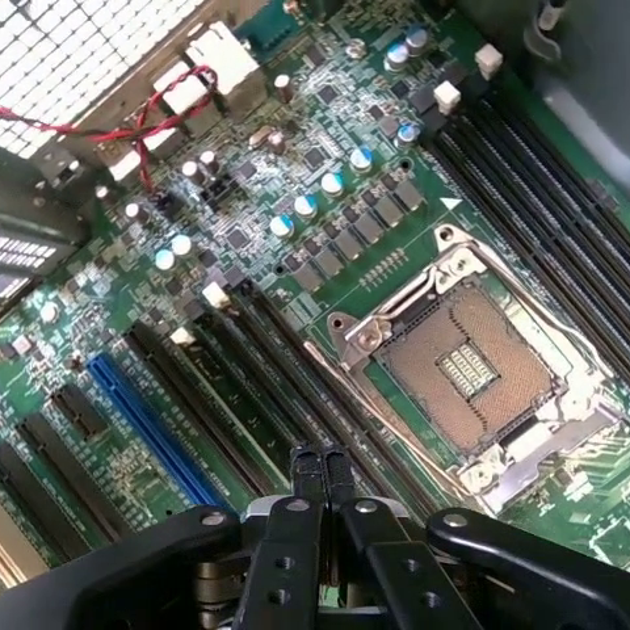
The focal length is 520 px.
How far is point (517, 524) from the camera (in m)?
0.206
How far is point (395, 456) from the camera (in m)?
0.208
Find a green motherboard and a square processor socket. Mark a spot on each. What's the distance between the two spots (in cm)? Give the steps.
Green motherboard: pixel (618, 498), depth ≈ 20.2 cm
Square processor socket: pixel (458, 360), depth ≈ 20.7 cm
Offset in the image plane ≈ 8.3 cm
Depth offset = 20.7 - 20.2 = 0.5 cm
Straight-line distance = sqrt(offset in the image plane^2 + depth offset^2) = sqrt(8.3^2 + 0.5^2) = 8.3 cm
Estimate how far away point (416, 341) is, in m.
0.207
